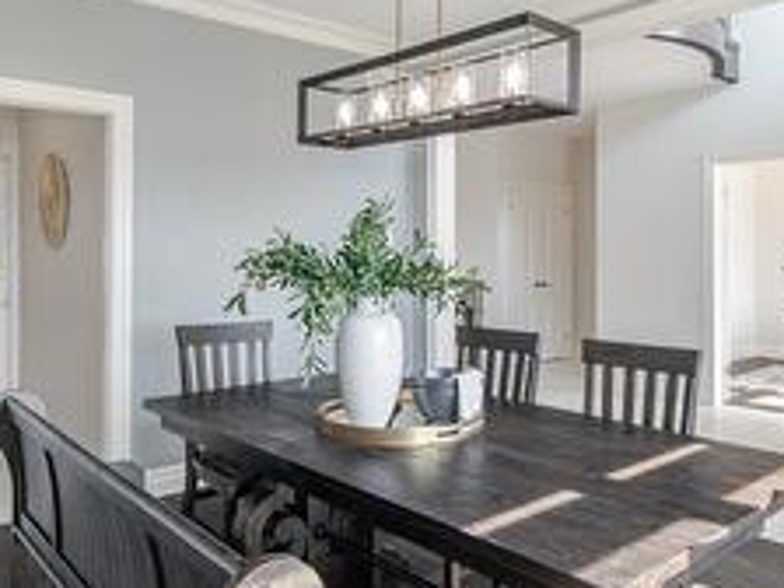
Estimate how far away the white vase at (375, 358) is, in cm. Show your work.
Edges: (370, 302), (370, 427)
True span ≈ 38.2 cm
Apparent span = 427 - 302 = 125 px
Focal length ≈ 760 px
Distance = focal length × true span / apparent span = 760 × 38.2 / 125 = 232.3 cm
